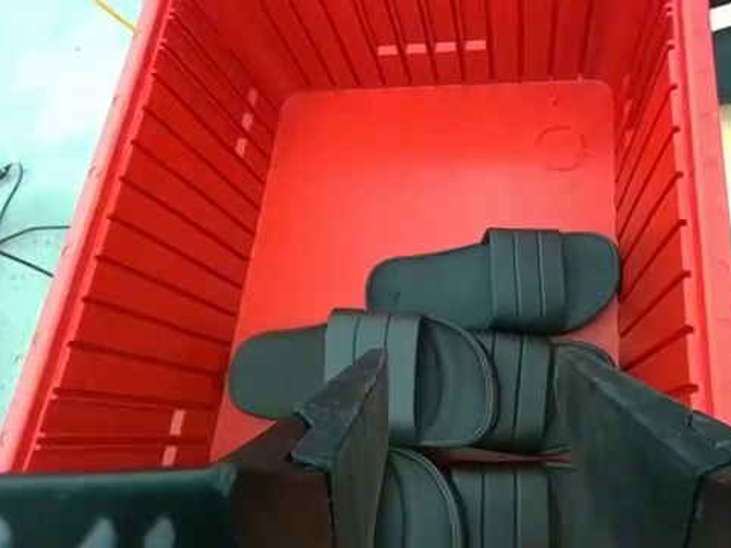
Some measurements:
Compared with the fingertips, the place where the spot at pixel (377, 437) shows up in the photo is lower.
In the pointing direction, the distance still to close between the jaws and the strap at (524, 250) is 325 mm.
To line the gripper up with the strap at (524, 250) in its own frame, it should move 74 mm right and 71 mm down.
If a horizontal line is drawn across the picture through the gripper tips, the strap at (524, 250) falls above it.
